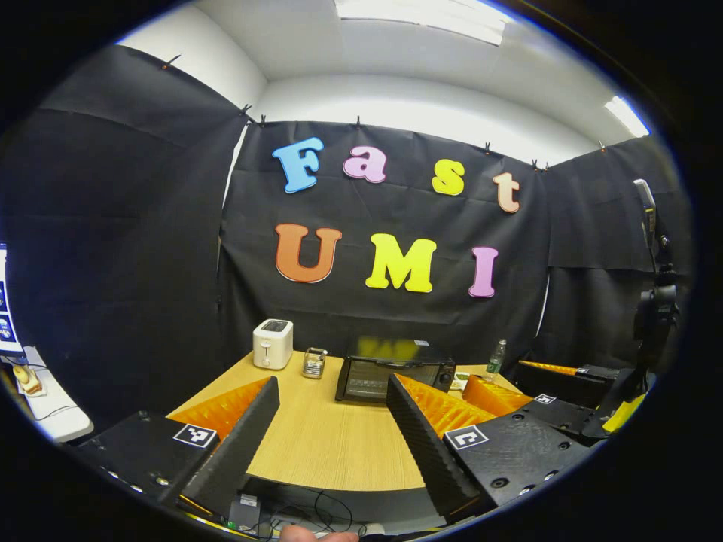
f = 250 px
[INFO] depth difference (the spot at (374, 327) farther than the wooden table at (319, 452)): 29.0 in
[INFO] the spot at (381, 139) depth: 44.2 in
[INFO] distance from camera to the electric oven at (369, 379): 24.0 in
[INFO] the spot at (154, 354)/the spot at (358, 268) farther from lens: the spot at (358, 268)
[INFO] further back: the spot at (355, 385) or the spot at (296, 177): the spot at (296, 177)
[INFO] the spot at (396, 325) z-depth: 44.2 in
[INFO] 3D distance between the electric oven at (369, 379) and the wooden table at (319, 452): 10.9 in
